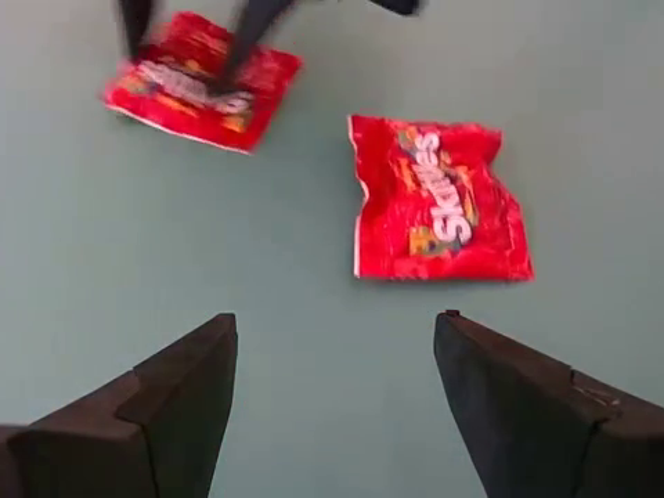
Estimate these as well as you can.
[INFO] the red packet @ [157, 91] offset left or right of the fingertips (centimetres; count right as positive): -7.6
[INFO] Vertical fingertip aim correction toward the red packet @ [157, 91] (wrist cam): up
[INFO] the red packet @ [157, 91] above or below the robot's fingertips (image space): above
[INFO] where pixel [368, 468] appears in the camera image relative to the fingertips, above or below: below
